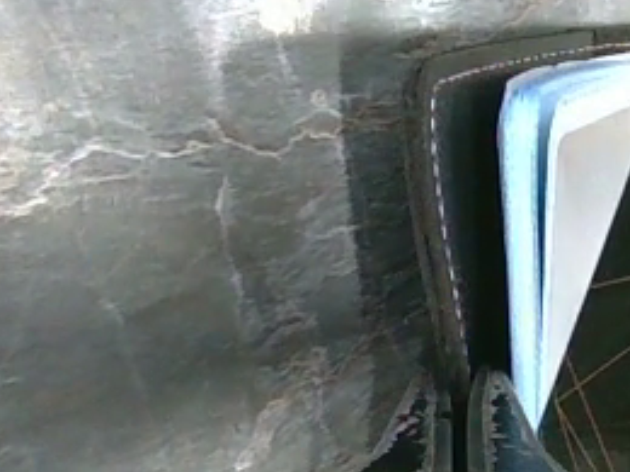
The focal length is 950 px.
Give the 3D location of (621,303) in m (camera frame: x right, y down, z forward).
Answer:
(0.045, 0.010, 0.135)

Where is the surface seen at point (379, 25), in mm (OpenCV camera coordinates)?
(10, -31, 142)

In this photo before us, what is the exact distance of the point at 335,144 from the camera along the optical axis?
142 millimetres

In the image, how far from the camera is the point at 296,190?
139 mm

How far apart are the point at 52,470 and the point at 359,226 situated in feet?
0.18

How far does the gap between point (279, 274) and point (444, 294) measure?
24 mm

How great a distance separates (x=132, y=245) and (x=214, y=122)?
19 mm

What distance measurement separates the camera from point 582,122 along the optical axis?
0.483 ft

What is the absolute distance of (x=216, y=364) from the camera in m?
0.14

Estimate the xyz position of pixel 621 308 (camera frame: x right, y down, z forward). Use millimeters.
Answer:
(45, 11, 135)

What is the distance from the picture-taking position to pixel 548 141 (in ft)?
0.46

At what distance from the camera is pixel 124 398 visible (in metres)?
0.13

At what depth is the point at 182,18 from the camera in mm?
123

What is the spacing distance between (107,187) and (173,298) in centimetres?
1.8

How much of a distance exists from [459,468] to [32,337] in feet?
0.17

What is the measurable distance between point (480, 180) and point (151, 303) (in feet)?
0.17

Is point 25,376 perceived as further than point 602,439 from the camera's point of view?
No

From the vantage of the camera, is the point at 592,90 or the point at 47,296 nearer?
the point at 47,296

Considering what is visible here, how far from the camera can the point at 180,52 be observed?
0.12 metres

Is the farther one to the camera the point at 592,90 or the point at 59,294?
the point at 592,90

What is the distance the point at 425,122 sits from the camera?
0.14m
